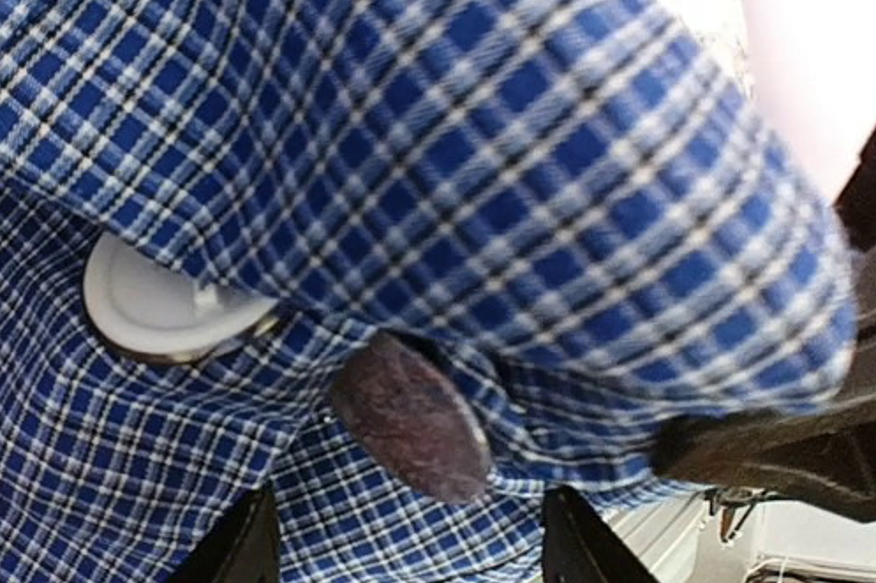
What is the distance that the fingertips are from the garment seen at (559, 166)? Roughly is fine. Tell me briefly.
=> Approximately 7 cm.
